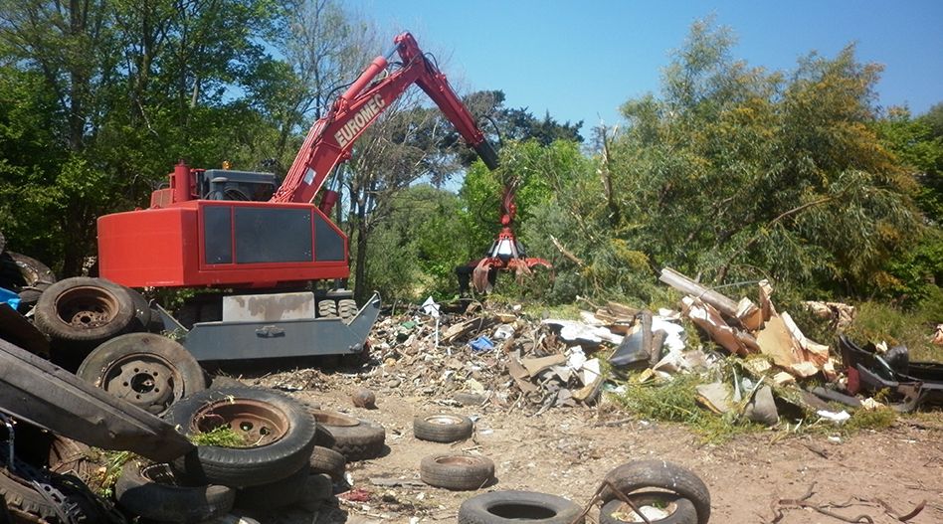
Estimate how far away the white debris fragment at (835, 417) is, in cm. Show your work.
Edge pixels: (817, 416), (851, 416)
Actual size ≈ 35.4 cm
Apparent size = 851 - 817 = 34 px
Focal length ≈ 810 px
Distance from the camera = focal length * actual size / apparent size = 810 * 35.4 / 34 = 843.4 cm
